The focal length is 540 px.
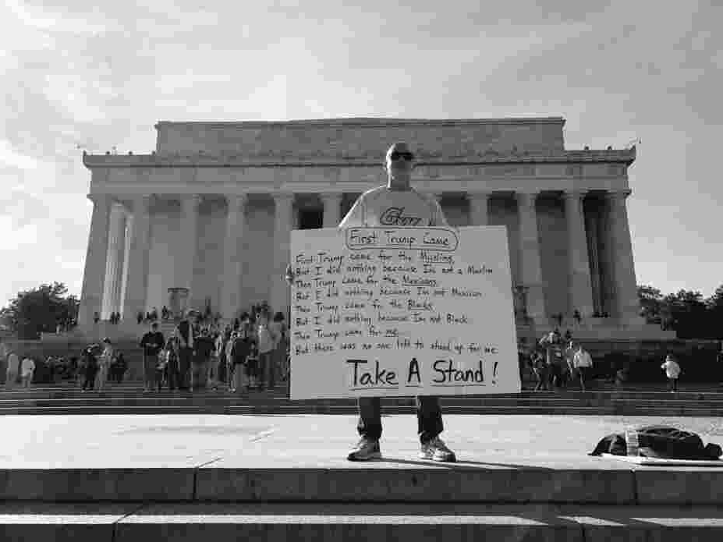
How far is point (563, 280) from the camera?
44.7m

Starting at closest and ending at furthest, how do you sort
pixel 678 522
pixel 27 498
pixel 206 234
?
pixel 678 522 < pixel 27 498 < pixel 206 234

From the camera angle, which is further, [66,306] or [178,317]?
[66,306]

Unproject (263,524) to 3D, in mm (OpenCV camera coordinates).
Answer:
(-604, 1559, 3316)

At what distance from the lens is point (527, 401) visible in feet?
47.1

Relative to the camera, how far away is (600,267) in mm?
45110

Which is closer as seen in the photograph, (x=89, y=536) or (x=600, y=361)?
(x=89, y=536)

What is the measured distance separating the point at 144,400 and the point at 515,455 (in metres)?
12.5

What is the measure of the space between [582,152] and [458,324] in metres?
42.8

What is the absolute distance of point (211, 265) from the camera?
45.4 metres

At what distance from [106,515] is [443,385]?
261cm

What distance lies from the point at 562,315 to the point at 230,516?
40.7 metres

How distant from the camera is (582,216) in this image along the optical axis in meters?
43.0

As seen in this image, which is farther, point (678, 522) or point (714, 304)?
point (714, 304)

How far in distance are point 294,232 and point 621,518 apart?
133 inches

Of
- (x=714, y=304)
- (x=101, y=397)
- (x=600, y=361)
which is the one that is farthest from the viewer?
(x=714, y=304)

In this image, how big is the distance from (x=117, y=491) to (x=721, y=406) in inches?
586

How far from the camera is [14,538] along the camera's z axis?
335 centimetres

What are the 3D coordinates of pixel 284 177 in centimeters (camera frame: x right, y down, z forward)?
(-628, -763, 4387)

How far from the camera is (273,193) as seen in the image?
143 ft

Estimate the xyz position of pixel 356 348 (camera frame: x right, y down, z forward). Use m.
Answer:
(-0.04, 0.67, 4.59)

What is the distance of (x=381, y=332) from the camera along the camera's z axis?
4.65m

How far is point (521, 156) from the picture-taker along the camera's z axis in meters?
43.0
